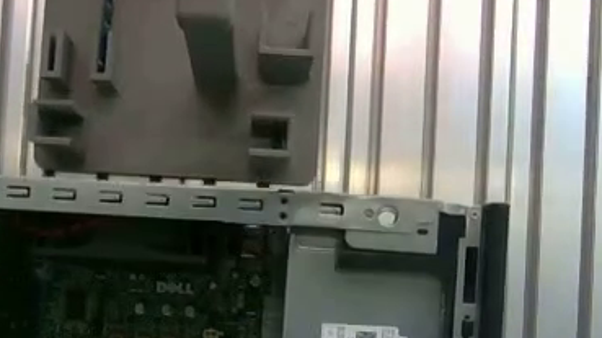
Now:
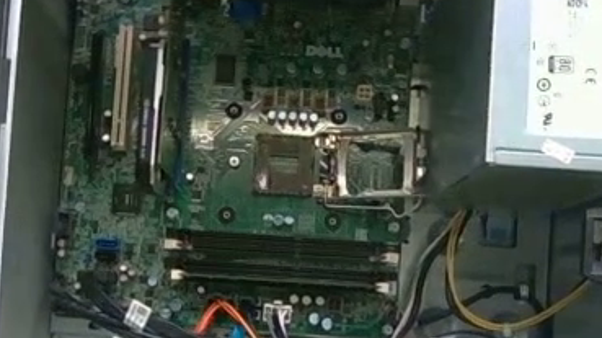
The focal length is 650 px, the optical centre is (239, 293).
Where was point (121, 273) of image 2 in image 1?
out of view
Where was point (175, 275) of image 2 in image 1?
out of view
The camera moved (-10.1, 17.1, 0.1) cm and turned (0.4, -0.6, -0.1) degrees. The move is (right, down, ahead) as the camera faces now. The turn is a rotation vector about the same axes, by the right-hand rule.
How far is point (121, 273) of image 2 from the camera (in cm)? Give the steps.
Match in image 1: out of view, so can't triangulate
Depth ≈ 45.2 cm
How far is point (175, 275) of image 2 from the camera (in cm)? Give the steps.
Match in image 1: out of view, so can't triangulate
Depth ≈ 43.6 cm
